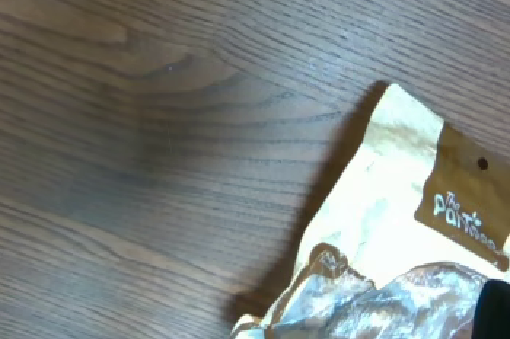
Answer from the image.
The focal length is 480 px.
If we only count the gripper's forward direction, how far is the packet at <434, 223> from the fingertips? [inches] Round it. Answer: Approx. 6 in.
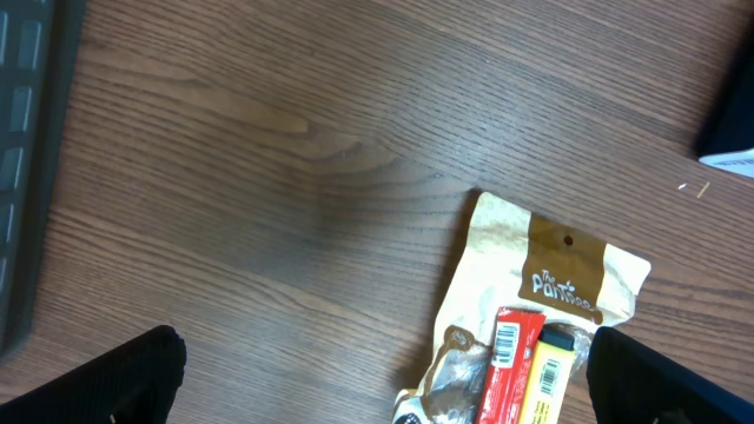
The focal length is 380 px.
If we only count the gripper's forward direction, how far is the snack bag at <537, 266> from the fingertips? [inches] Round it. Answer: Approx. 6 in.
